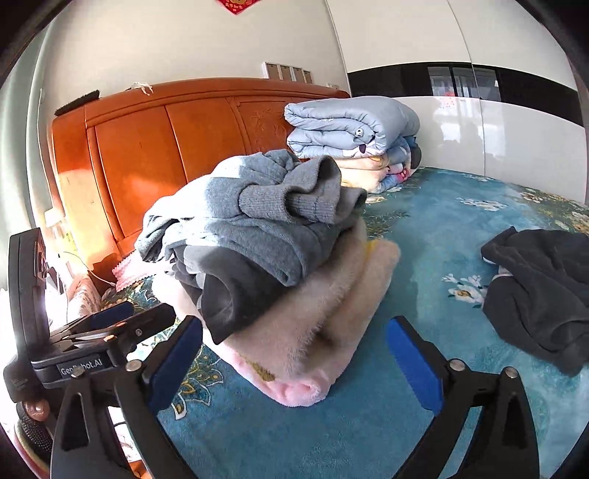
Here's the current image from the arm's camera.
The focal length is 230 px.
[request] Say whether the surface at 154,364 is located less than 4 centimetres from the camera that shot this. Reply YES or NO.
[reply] NO
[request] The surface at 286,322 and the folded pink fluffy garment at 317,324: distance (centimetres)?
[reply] 2.3 centimetres
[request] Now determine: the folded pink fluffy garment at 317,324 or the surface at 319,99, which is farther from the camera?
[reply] The surface at 319,99
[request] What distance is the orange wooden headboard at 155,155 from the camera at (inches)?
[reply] 23.7 inches
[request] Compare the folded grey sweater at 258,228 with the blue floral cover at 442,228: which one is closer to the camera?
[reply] The folded grey sweater
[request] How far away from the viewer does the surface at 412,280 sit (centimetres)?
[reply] 26.1 centimetres
